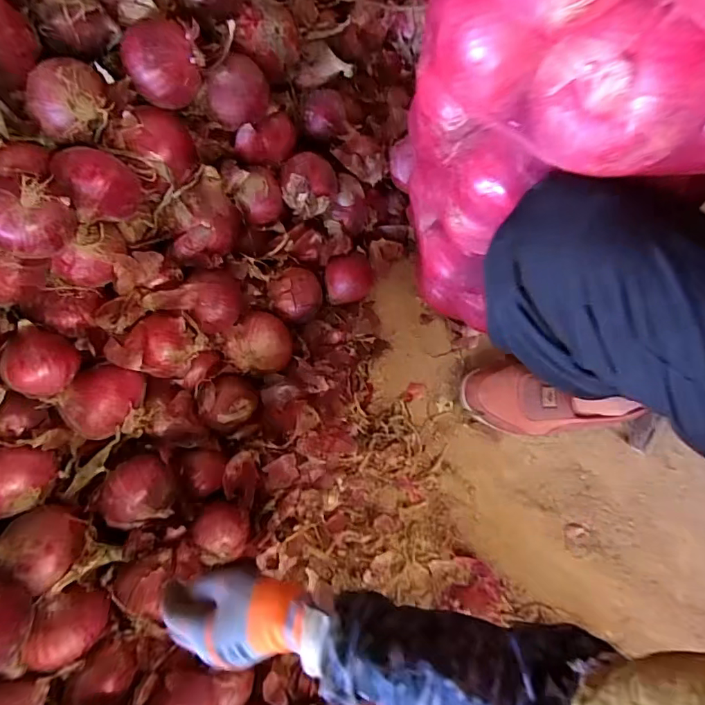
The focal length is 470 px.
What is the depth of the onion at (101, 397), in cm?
54.2
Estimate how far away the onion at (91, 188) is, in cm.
48.0
